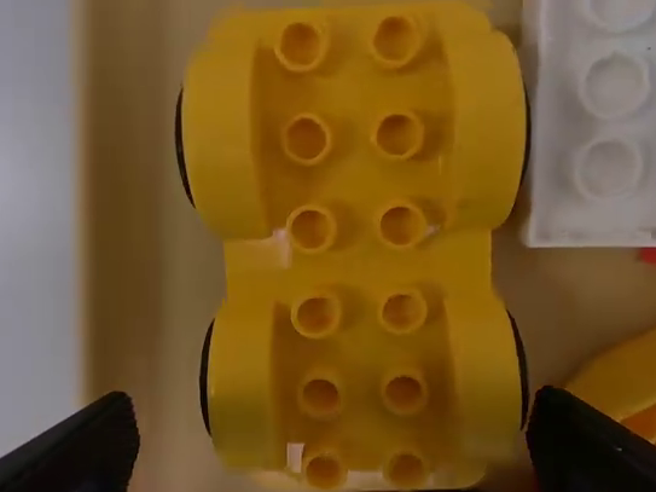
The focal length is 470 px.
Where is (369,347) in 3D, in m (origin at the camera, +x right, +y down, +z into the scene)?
(0.007, 0.018, 0.086)

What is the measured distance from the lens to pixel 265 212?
0.08 m

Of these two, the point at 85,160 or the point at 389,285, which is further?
the point at 85,160

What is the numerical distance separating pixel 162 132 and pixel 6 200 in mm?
44

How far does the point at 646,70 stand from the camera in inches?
3.55

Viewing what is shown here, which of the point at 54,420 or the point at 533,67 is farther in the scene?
the point at 54,420

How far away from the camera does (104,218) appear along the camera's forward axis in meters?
0.11

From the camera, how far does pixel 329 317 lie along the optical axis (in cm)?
8.5

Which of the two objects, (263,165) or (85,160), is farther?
(85,160)

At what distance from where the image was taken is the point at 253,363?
0.263ft

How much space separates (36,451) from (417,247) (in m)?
0.07

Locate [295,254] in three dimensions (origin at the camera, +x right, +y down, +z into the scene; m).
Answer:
(-0.006, 0.002, 0.086)

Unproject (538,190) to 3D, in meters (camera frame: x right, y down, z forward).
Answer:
(0.042, -0.011, 0.094)

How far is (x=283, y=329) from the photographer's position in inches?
3.40

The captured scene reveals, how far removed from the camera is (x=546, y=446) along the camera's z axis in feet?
0.29

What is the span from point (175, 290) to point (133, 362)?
22 mm

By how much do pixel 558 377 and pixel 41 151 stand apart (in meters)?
0.14

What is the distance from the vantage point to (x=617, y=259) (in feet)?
0.36

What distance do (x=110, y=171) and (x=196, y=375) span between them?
5.3cm

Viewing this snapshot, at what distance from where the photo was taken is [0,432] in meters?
0.12

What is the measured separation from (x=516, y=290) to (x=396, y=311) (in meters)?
0.04
